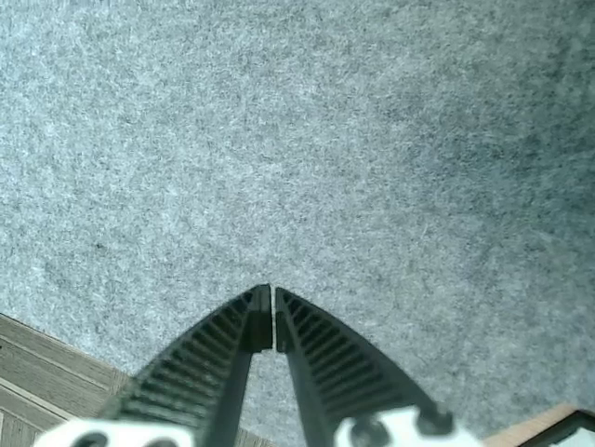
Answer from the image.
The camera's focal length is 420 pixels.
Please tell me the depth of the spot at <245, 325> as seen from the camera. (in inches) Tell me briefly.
4.4 inches or so.

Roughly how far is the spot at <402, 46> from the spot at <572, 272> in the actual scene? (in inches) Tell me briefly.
5.2 inches

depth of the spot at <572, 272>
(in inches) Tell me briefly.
Around 7.6 inches.

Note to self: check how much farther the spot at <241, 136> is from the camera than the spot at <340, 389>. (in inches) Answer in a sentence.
The spot at <241, 136> sits 5.7 inches further back.

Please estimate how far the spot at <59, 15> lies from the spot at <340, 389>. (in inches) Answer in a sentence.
They're about 10.9 inches apart.

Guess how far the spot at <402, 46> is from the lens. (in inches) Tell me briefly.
Looks like 7.9 inches.

